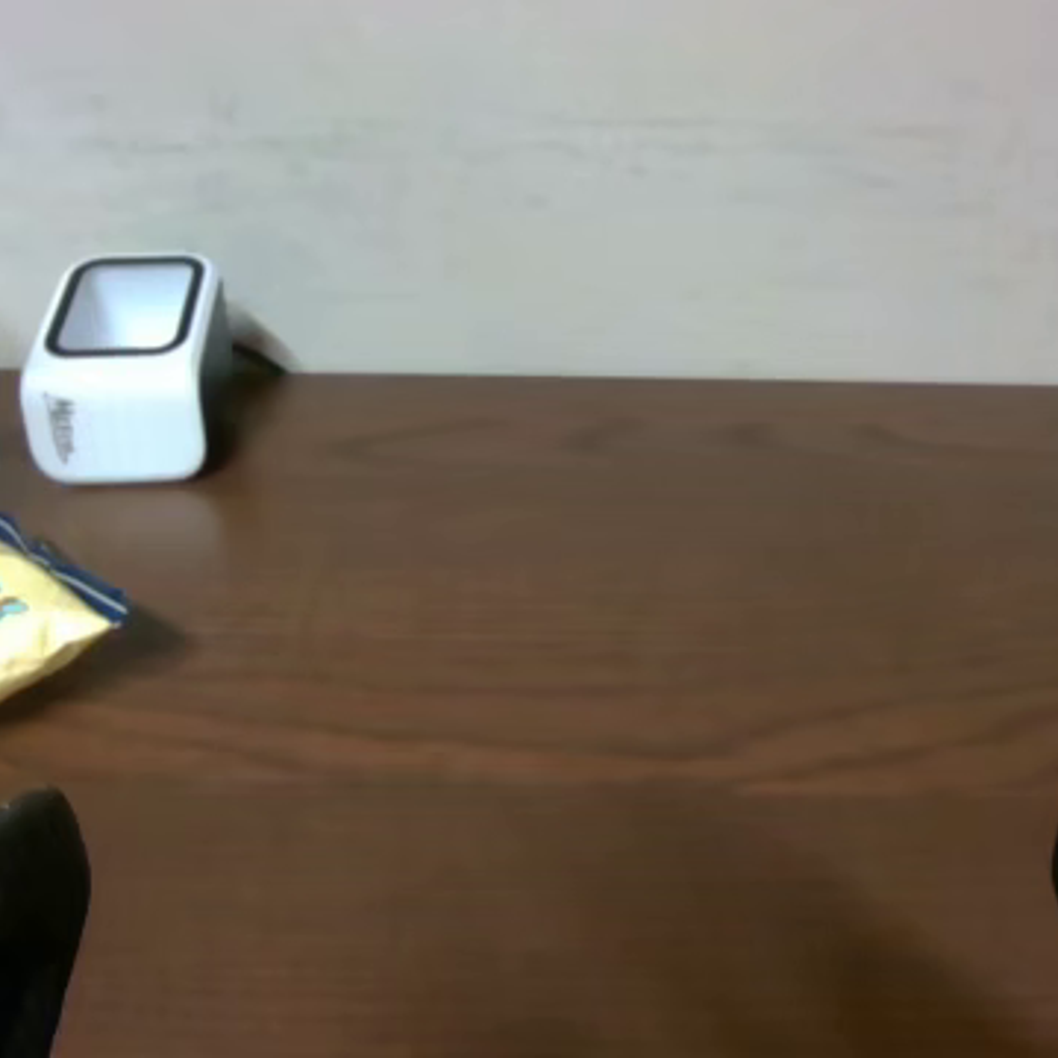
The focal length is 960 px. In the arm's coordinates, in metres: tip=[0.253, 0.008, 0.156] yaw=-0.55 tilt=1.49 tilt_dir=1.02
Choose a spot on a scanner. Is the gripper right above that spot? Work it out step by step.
Scanner: at (127, 371)
Where the gripper would land: below the picture
Error right in the picture ≈ -0.204 m
Error up in the picture ≈ 0.361 m
Picture right, in the arm's axes = (cos(yaw), sin(yaw)) = (cos(-0.55), sin(-0.55)) = (0.853, -0.523)
Picture up, in the arm's axes = (-sin(yaw), cos(yaw)) = (0.523, 0.853)
Move = error right × picture right + error up × picture up = -0.204 × (0.853, -0.523) + 0.361 × (0.523, 0.853) = (0.015, 0.415) m
Goal = tip + move = (0.253, 0.008) + (0.015, 0.415) = (0.268, 0.423) m
Distance to move = √(0.015² + 0.415²) = 0.415 m
Lined up (within 0.02 m)? 0.415 ≥ 0.02, so no
